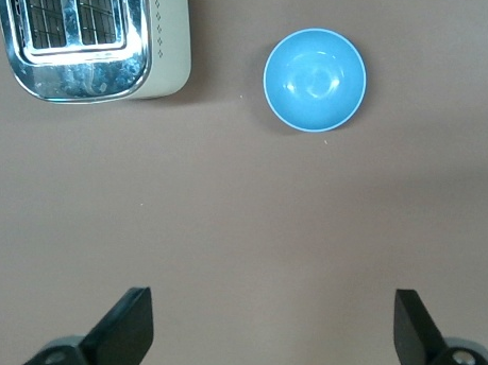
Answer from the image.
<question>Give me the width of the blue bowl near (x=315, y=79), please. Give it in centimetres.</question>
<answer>Approximately 13.7 cm</answer>
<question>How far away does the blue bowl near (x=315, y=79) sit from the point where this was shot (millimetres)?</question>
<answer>Approximately 580 mm</answer>
